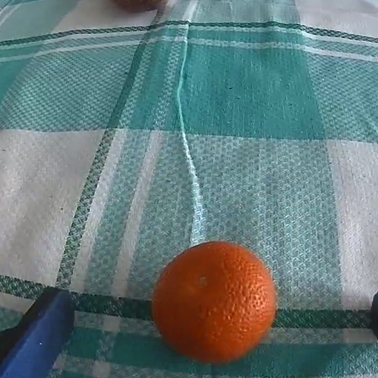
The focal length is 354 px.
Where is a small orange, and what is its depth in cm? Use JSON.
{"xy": [213, 301], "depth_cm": 8.5}
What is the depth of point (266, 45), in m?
0.194
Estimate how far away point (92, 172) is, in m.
0.141
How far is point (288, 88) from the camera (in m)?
0.171
